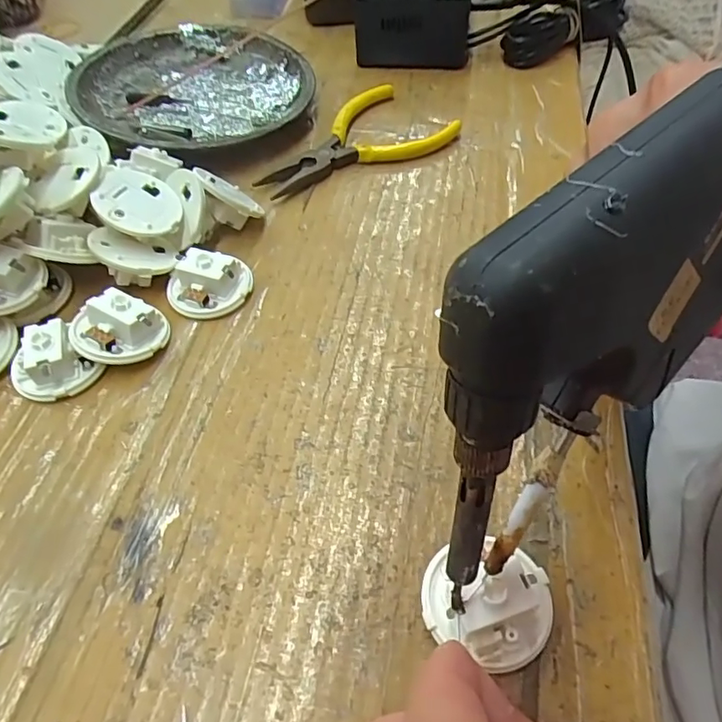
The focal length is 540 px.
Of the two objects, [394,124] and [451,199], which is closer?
[451,199]

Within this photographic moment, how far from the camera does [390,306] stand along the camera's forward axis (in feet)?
0.804

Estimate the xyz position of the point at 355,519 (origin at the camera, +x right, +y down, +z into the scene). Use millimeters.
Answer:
(-2, 55, 186)

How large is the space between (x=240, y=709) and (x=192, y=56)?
1.265 feet

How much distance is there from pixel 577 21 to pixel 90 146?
335 millimetres

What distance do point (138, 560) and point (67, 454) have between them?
2.13 inches

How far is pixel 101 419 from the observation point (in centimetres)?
21.1

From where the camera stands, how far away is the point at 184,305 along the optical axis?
0.241 m

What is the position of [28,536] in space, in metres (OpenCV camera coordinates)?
(-0.114, 0.060, 0.183)

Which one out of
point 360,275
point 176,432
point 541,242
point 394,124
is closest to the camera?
point 541,242

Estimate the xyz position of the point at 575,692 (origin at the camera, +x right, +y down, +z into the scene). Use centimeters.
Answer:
(6.2, 9.5, 15.4)

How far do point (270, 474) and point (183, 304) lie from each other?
0.094 m

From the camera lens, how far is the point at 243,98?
34.3cm

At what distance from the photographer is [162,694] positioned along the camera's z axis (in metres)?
0.155

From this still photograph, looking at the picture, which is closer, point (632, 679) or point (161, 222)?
point (632, 679)

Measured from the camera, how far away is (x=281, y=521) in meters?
0.186

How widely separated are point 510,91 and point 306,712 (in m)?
0.366

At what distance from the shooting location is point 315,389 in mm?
219

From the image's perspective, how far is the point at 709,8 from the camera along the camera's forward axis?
655 mm

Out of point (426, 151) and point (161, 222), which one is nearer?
point (161, 222)

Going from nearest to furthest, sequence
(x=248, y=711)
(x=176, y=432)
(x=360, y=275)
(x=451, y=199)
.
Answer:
(x=248, y=711), (x=176, y=432), (x=360, y=275), (x=451, y=199)

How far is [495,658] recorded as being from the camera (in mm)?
155

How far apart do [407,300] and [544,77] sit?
23.4 centimetres
